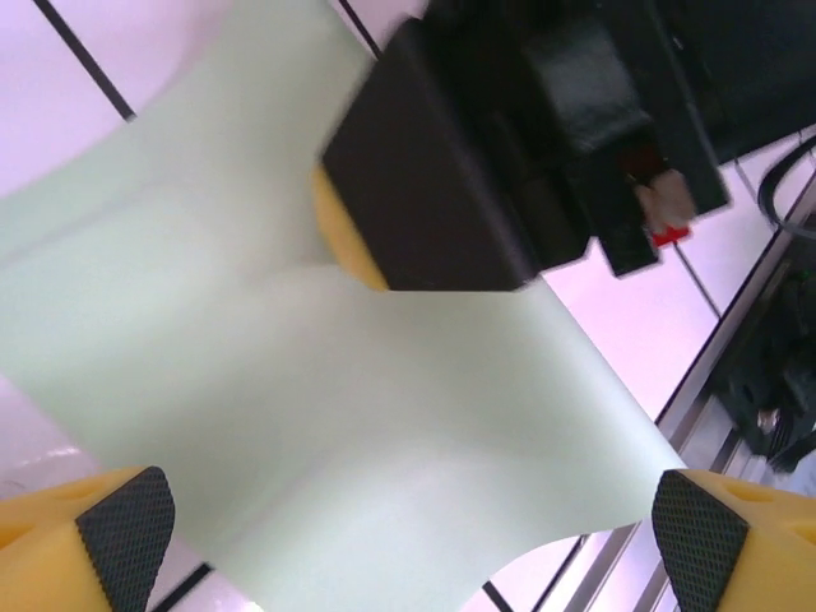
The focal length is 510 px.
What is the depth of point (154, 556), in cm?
8.8
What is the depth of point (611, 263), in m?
0.096
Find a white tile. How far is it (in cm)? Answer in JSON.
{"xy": [55, 109], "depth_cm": 14.7}
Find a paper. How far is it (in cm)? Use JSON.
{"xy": [366, 449], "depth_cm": 17.1}
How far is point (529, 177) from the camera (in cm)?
10.3
